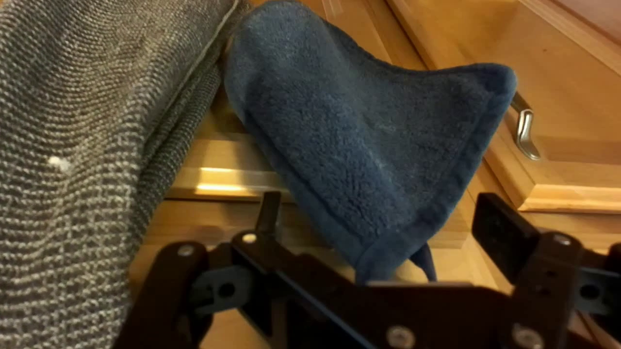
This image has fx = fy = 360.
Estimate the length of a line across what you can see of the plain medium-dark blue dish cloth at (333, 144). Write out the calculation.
Real size: about 15.1 cm
Edge pixels: (236, 114), (467, 185)
Apparent size = sqrt((467 - 236)^2 + (185 - 114)^2) = 242 px
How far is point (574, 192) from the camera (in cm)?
26.1
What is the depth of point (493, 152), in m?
0.281
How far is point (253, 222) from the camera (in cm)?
20.8
